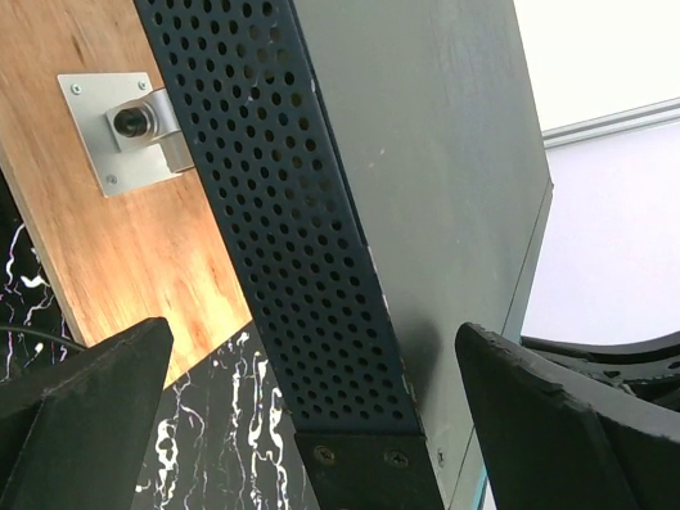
Prompt: I need to know which of point <445, 311> and point <337, 329> is farther from the camera.
Response: Point <445, 311>.

Prompt: Calculate the distance from point <445, 311> to point <46, 321>. I need it in mm.
Response: 317 mm.

Prompt: Determine whether point <525, 190> or point <417, 96> is closer to the camera.
Response: Point <417, 96>.

